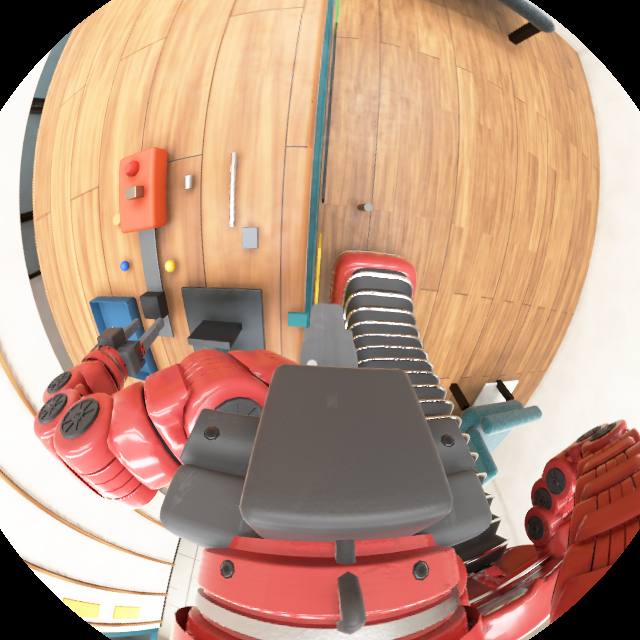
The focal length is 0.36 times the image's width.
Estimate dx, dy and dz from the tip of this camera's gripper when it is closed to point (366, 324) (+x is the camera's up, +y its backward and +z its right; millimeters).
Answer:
(-23, -777, 189)

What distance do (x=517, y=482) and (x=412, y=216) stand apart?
11.569ft

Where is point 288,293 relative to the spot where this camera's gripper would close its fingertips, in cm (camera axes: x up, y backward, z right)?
(4.0, -21.6, -5.8)

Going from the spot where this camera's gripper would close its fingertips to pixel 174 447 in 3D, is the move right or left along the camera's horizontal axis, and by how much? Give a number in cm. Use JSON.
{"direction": "left", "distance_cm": 9.8}

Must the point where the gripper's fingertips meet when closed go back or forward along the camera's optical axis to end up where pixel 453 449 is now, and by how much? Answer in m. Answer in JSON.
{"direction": "back", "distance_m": 0.118}

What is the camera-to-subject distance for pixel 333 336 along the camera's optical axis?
0.124 metres

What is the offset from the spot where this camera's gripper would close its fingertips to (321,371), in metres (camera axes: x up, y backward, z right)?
(-0.015, 0.120, -0.005)

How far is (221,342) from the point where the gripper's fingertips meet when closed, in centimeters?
23.5

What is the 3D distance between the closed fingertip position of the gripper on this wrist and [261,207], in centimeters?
24.5

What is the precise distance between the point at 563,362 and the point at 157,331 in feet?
10.797

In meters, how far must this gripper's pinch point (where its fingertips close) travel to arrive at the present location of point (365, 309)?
0.846

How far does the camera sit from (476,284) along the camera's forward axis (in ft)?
4.383

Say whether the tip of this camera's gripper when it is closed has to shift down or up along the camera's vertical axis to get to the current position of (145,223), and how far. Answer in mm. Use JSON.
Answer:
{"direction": "up", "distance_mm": 151}

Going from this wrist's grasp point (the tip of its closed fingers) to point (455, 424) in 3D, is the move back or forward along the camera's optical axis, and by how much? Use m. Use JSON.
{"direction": "back", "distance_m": 0.110}

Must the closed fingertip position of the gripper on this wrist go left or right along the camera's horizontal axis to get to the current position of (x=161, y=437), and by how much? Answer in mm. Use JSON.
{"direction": "left", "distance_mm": 107}

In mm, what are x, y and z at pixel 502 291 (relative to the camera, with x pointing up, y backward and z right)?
(215, -1349, 1378)

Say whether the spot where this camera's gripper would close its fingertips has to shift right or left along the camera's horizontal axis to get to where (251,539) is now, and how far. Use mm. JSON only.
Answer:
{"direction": "left", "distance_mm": 18}

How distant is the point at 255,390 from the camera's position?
0.475ft

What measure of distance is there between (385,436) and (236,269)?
14.90 inches

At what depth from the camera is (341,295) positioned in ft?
3.754
